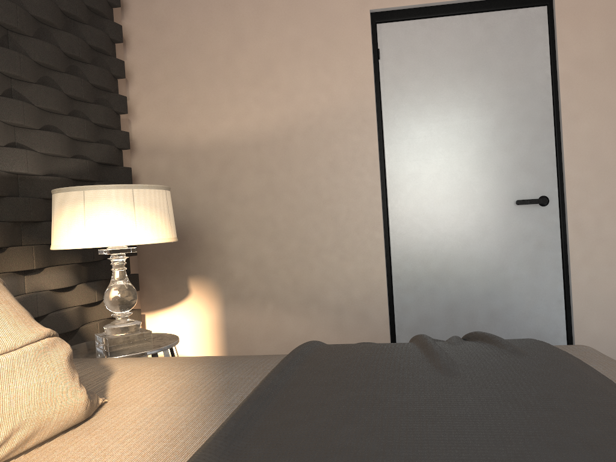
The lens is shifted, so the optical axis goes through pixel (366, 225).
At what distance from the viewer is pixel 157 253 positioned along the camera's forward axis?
314 centimetres

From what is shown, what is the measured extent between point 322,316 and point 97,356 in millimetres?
1299

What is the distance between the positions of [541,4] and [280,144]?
5.35 ft

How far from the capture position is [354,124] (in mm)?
2984

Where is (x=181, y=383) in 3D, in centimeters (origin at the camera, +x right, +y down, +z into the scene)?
(-36, 31, 103)

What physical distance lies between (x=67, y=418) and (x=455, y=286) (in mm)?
2401

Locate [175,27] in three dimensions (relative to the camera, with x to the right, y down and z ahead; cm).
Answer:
(-111, -116, 310)

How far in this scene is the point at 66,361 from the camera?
2.55ft

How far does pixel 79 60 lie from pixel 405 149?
68.1 inches

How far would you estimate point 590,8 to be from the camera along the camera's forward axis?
2.82 metres

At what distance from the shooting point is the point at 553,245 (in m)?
2.92

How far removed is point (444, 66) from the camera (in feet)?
9.74

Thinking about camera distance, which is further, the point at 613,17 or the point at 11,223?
the point at 613,17

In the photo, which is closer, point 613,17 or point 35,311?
point 35,311

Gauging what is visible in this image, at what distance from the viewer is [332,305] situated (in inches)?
119

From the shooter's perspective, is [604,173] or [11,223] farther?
[604,173]

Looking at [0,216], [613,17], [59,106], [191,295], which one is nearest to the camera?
[0,216]

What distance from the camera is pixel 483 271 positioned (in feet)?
9.72

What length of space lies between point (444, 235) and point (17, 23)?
2227 mm

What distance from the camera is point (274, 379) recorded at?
912 millimetres

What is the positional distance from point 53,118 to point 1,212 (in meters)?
0.56

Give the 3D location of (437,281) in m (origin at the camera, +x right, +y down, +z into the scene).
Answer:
(0.40, 0.32, 3.00)

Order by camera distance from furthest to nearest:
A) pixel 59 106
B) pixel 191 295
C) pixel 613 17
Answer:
1. pixel 191 295
2. pixel 613 17
3. pixel 59 106
